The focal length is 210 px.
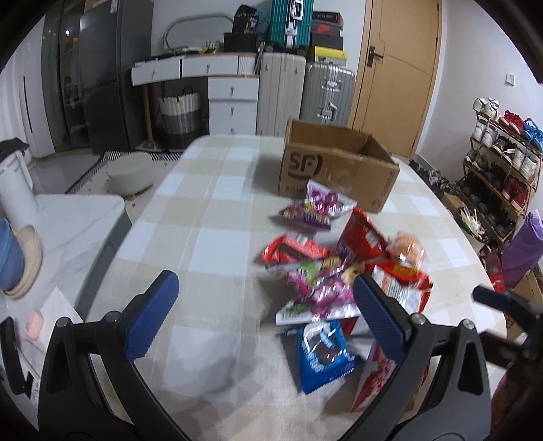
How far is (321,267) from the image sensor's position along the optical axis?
0.768ft

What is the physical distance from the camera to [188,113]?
1.611m

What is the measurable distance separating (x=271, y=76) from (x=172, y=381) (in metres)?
1.712

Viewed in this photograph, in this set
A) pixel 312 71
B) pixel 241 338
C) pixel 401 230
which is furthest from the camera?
pixel 312 71

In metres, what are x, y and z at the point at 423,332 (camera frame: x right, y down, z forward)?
(0.057, 0.043, 0.053)

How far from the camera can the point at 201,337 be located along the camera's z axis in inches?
7.66

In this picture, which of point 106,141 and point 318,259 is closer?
point 318,259

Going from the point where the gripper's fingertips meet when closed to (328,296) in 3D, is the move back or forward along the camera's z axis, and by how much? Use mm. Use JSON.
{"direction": "forward", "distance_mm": 65}

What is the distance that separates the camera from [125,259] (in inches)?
10.20

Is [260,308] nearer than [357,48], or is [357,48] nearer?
[260,308]

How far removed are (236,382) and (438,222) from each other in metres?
0.555

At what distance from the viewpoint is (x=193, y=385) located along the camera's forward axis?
14.9 cm

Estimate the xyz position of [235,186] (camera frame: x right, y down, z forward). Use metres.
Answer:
(-0.072, -0.066, 0.435)

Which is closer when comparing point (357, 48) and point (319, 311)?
point (319, 311)

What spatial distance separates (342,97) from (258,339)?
1.660 meters

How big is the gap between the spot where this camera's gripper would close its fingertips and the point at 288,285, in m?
0.144

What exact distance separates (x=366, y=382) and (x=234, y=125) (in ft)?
5.844

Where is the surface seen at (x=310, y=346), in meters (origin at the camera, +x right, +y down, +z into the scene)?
(0.041, 0.129, 0.178)

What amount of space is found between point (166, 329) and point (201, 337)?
43 mm

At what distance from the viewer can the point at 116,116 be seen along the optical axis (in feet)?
5.011

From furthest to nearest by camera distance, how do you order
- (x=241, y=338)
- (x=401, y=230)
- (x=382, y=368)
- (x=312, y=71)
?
(x=312, y=71), (x=401, y=230), (x=241, y=338), (x=382, y=368)

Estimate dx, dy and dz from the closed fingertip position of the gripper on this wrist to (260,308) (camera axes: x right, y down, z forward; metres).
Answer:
(-0.010, 0.073, 0.103)

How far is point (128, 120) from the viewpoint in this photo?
152.6 centimetres

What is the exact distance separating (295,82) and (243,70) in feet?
1.367

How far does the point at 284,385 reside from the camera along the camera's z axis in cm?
16.1

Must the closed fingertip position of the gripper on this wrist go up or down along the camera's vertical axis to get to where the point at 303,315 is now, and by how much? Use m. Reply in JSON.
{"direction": "down", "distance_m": 0.068}

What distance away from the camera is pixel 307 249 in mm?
279
